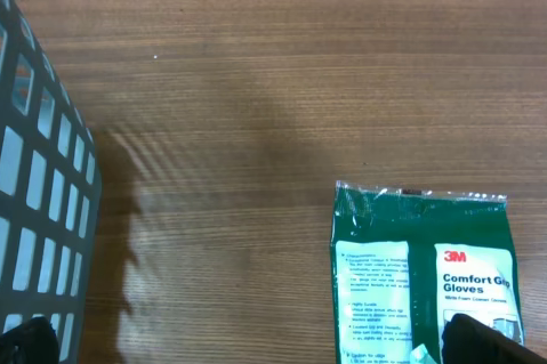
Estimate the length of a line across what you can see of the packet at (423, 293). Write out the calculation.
Real span ≈ 13.2 cm
Endpoints: (334, 297), (517, 289)
Span in pixels = √((517 − 334)² + (297 − 289)²) = 183 px
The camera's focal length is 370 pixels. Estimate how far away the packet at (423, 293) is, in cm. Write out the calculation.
Distance = focal length × real span / span in pixels = 370 × 13.2 / 183 = 26.7 cm
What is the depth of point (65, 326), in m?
0.21
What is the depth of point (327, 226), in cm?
28.9
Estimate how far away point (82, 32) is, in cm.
34.3
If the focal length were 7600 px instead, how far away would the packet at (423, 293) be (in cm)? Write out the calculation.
Distance = focal length × real span / span in pixels = 7600 × 13.2 / 183 = 548.2 cm
